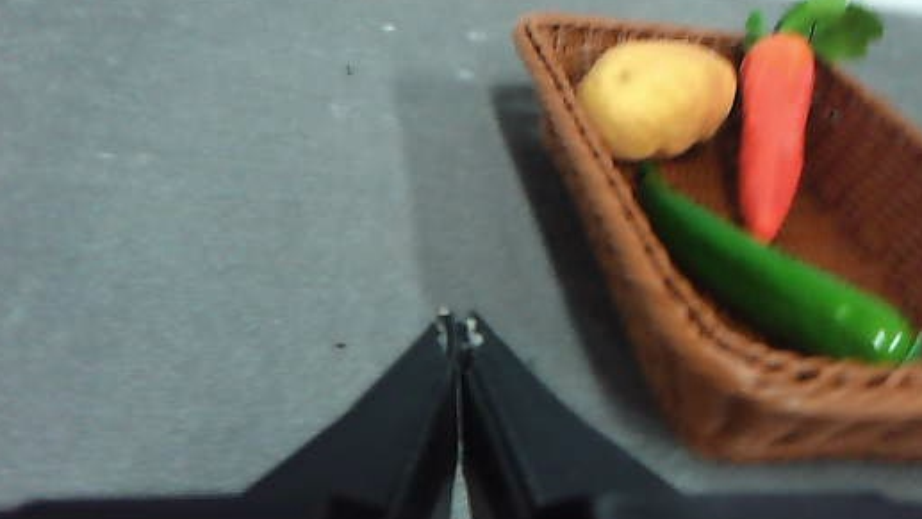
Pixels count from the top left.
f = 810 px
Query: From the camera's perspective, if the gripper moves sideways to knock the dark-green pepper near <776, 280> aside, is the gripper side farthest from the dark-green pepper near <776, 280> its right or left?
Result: left
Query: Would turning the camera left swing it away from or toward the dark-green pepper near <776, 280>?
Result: away from
